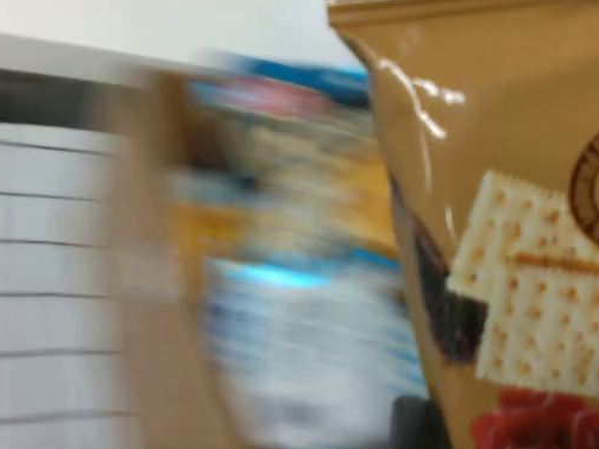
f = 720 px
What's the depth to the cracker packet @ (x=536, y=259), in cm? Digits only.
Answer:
8.7
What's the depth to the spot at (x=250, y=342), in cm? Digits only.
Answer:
35.3
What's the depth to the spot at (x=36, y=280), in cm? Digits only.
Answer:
49.5
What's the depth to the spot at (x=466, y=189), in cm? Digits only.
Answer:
8.9
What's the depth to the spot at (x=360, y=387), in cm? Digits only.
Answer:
34.7
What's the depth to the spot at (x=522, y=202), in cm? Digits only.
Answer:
8.7
